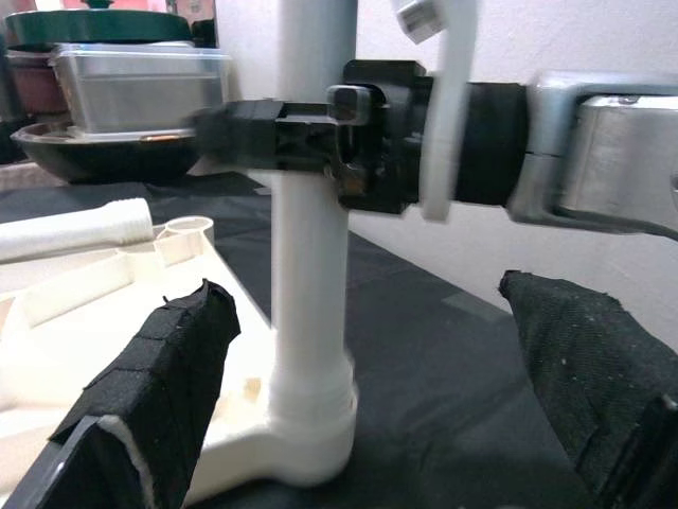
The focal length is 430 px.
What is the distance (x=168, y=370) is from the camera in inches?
2.78

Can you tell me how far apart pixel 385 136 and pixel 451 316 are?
29.9 cm

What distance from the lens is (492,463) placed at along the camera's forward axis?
10.04 inches

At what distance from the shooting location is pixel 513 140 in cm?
13.8

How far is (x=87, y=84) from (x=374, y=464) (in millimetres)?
727

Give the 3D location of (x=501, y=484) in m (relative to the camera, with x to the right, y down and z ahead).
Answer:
(0.091, 0.132, 0.242)

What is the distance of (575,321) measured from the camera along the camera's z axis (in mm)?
79

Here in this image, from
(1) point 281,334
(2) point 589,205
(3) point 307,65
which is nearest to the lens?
(2) point 589,205

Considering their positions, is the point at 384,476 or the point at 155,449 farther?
the point at 384,476

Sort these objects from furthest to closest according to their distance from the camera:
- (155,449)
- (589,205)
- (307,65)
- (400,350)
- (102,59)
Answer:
1. (102,59)
2. (400,350)
3. (307,65)
4. (589,205)
5. (155,449)

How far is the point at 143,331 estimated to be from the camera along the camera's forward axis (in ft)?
0.254

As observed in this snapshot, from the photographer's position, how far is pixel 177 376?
74 millimetres

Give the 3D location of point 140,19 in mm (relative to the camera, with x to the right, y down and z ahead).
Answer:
(-339, -391, 726)

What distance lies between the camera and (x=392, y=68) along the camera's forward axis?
14.1cm

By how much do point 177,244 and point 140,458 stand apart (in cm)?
41.5

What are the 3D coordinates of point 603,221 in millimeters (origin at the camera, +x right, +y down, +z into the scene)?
(79, -9, 129)

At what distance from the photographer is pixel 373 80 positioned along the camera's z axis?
0.469ft

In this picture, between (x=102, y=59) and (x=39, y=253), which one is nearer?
(x=39, y=253)

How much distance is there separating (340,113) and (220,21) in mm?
807

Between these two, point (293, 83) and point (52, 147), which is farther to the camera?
point (52, 147)

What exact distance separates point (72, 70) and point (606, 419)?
0.827 metres

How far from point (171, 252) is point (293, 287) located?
0.299m

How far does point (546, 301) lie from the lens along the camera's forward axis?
0.292 feet
